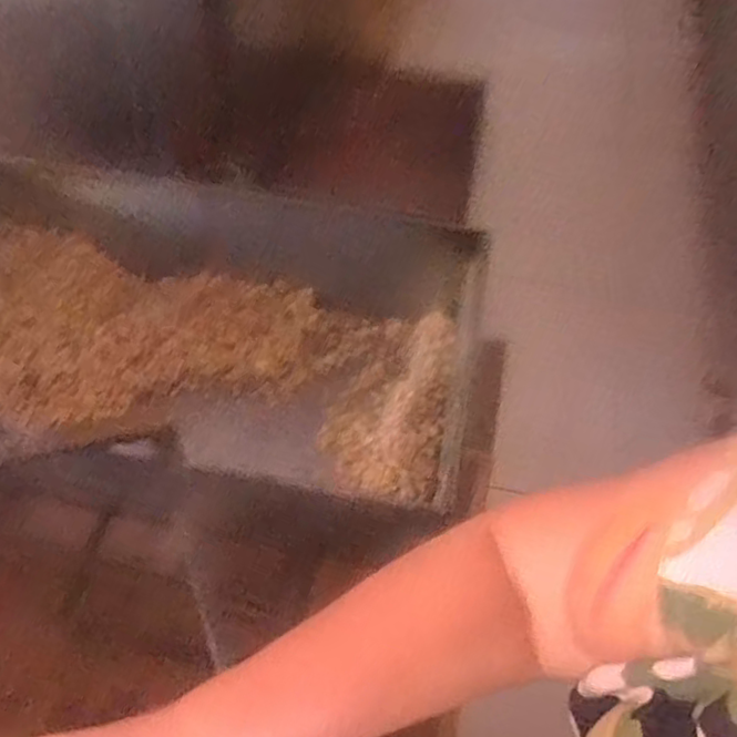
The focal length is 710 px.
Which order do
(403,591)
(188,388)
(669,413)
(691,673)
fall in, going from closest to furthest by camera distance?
(691,673) < (403,591) < (188,388) < (669,413)

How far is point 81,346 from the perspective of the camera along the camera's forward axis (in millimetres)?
1029

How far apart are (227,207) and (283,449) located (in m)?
0.374

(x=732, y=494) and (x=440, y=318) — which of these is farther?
(x=440, y=318)

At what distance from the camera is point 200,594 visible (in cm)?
83.0

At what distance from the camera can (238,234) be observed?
110.3cm

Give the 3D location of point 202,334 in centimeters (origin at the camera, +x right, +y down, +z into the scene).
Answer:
(-25.2, -5.1, 106.8)

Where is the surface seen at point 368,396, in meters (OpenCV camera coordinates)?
(-0.002, 0.042, 1.054)

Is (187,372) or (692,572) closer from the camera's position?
(692,572)

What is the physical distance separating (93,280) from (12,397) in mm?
218

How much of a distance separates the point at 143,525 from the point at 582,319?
696mm

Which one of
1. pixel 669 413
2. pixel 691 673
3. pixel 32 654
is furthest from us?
pixel 669 413

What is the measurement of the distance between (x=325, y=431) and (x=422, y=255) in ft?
0.940

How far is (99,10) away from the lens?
3.789 ft

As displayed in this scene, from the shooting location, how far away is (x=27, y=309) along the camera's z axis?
1019 mm

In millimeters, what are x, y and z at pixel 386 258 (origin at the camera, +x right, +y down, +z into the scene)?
(23, -157, 1074)

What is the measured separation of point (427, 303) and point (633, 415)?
0.364 metres

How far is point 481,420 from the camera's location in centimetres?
109.9

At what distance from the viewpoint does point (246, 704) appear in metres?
0.342

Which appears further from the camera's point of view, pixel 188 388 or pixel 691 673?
pixel 188 388

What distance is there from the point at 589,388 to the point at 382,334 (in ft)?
1.116

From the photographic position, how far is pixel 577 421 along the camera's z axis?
1169 millimetres

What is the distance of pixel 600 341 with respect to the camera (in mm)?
1134
